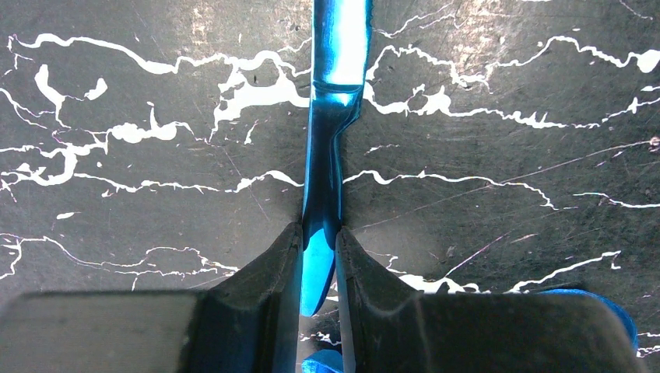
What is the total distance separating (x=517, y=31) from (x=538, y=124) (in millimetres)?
35

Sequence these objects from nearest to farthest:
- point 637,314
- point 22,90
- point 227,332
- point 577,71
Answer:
point 227,332
point 577,71
point 22,90
point 637,314

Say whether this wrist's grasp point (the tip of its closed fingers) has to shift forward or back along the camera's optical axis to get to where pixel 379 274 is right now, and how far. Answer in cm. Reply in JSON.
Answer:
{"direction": "back", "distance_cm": 6.1}

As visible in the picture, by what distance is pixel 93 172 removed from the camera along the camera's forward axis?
0.490ft

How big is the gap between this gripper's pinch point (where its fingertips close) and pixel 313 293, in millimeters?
35

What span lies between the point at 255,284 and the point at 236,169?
72mm

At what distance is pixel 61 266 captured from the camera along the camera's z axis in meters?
0.18

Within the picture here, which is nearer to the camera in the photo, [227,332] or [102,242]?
[227,332]

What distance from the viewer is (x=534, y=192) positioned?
0.14 m

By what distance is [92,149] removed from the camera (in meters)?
0.14

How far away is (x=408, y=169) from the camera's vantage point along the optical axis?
13.6 cm

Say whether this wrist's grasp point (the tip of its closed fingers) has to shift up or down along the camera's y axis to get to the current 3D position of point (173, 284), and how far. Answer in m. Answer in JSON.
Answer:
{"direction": "down", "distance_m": 0.032}

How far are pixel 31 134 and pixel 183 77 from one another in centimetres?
7.7

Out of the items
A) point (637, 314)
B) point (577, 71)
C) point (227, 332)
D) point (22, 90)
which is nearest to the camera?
point (227, 332)

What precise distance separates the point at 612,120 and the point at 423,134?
2.65 inches

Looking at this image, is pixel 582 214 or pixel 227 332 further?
pixel 582 214

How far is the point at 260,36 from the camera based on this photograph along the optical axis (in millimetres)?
119

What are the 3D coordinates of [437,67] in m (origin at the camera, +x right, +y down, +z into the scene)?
(0.040, -0.043, 0.118)

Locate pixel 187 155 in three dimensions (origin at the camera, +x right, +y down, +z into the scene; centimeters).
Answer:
(-5.8, -1.4, 14.2)

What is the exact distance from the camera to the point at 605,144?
0.410 feet

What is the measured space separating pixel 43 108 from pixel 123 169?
3.8cm

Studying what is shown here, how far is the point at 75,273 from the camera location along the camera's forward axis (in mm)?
178

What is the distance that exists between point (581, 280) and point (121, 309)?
185 millimetres

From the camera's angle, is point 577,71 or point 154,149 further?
point 154,149

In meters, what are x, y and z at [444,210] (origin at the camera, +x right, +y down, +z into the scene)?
(0.051, 0.009, 0.142)

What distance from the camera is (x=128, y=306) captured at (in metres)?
0.03

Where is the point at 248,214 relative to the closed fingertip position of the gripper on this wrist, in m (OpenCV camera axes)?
(-0.032, -0.007, 0.002)
